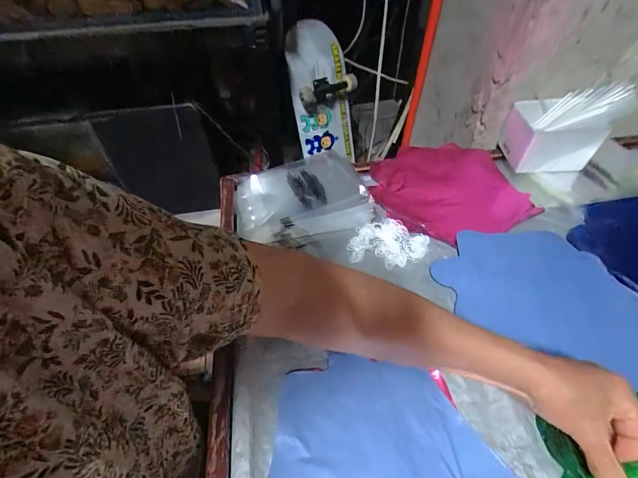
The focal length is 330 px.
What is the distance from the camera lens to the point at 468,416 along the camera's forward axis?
350mm

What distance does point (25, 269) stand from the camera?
15.6 centimetres

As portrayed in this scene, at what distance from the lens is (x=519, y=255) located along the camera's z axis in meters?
0.472

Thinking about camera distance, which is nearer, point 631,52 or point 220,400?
point 220,400

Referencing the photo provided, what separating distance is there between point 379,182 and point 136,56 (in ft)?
2.350

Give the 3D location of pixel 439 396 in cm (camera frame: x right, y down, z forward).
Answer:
(13.0, 16.9, 35.9)

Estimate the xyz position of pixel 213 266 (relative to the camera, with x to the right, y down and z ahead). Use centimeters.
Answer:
(-7.5, 1.9, 23.7)

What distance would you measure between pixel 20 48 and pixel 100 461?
1.053 metres

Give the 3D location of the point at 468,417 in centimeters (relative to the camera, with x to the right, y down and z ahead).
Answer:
(15.7, 18.6, 34.9)

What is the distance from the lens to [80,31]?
2.367ft

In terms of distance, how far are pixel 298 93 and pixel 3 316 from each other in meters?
1.017

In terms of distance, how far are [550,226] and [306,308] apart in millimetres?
465

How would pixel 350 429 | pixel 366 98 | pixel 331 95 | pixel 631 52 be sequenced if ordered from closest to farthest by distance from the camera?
pixel 350 429 → pixel 631 52 → pixel 331 95 → pixel 366 98

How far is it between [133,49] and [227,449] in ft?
2.984

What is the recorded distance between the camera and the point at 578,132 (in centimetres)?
53.5

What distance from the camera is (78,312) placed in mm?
179

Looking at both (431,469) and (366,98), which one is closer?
(431,469)

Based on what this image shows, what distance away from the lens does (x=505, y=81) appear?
56.3 centimetres

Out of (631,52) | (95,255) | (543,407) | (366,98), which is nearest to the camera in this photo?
(95,255)

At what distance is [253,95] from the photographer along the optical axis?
99.9cm

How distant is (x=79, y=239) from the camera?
7.09 inches

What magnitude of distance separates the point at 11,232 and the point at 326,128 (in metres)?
1.099

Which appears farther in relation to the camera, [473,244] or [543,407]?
[473,244]
